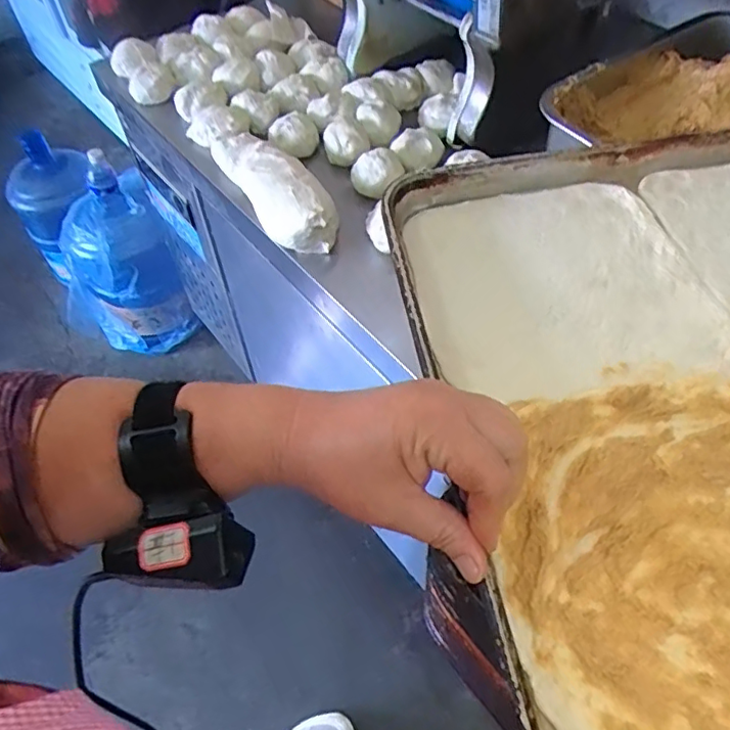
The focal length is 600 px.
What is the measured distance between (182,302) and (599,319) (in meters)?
1.253

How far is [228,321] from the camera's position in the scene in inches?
52.66

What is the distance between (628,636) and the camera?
0.943 feet

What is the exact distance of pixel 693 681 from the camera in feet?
0.908

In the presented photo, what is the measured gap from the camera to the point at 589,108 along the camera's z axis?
0.697m

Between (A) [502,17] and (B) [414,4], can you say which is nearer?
(A) [502,17]

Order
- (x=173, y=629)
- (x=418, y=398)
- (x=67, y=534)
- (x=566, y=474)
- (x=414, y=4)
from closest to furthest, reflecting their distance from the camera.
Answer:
(x=418, y=398) < (x=67, y=534) < (x=566, y=474) < (x=414, y=4) < (x=173, y=629)

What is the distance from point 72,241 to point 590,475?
1298mm

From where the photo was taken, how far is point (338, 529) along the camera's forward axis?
1.344 m

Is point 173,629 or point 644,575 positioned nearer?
point 644,575

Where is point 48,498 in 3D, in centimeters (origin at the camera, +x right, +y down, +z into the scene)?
(-15.4, 6.5, 29.2)

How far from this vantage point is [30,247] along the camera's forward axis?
1.619m

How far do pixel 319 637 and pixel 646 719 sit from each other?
1.076m

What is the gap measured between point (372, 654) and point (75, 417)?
43.08 inches

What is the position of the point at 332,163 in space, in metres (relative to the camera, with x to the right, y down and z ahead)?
(-0.044, -0.277, 0.825)

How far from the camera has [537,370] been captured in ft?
1.260

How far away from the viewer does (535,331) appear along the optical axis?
1.310 feet

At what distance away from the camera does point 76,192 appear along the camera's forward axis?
4.626ft

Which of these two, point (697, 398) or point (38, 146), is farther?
point (38, 146)

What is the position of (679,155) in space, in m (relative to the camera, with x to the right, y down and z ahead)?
(0.252, -0.168, 0.483)

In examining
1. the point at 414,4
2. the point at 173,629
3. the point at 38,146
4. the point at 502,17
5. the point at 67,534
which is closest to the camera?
the point at 67,534

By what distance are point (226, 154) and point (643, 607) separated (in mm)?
750

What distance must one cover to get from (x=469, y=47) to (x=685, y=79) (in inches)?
10.16
